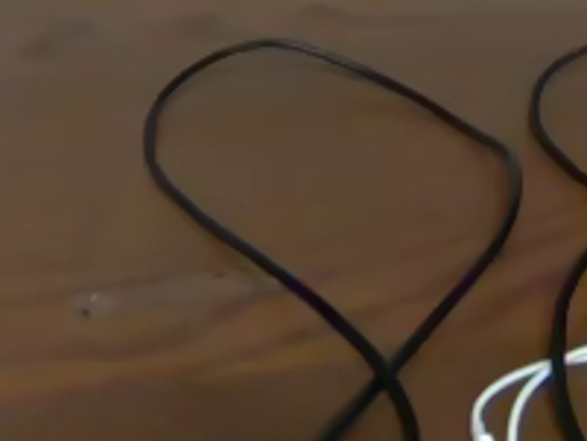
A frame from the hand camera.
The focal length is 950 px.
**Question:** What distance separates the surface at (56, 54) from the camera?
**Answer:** 51.8 centimetres.

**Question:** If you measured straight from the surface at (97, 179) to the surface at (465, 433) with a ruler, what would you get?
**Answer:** 19.6 centimetres.

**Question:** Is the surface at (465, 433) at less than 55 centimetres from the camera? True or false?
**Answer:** True.

